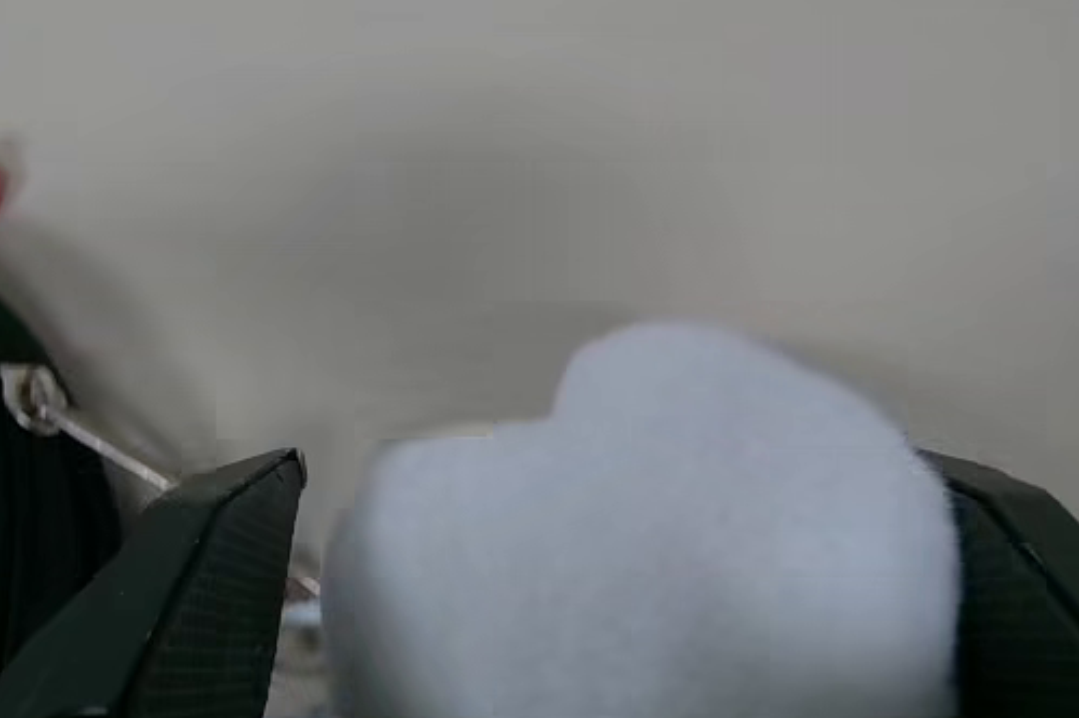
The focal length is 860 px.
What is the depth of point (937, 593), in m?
0.074
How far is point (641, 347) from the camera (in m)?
0.091
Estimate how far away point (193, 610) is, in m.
0.069
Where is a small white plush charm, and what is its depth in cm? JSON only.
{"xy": [634, 621], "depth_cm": 7.6}
